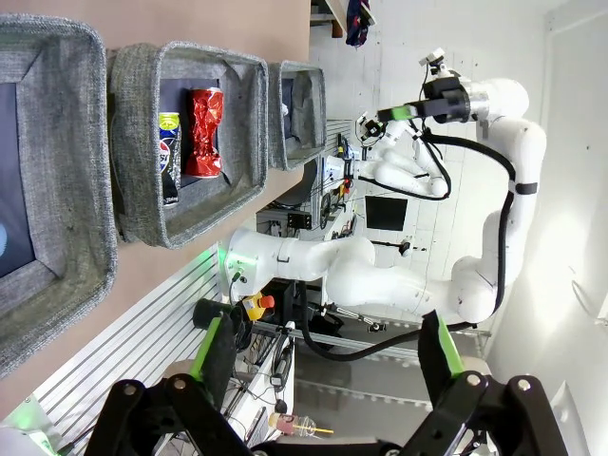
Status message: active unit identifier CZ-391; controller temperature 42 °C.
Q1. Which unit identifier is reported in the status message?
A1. The reported unit identifier is CZ-391.

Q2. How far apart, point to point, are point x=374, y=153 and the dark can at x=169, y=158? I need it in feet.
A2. 6.2 feet

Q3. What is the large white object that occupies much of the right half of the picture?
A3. A robotic arm.

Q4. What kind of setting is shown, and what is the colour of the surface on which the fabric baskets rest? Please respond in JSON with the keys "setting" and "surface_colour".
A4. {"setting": "robotics laboratory or workshop", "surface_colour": "brown"}

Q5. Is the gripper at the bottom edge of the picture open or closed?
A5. It is open.

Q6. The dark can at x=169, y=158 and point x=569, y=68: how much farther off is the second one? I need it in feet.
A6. 5.7 feet

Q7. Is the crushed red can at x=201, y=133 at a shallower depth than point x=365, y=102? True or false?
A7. true

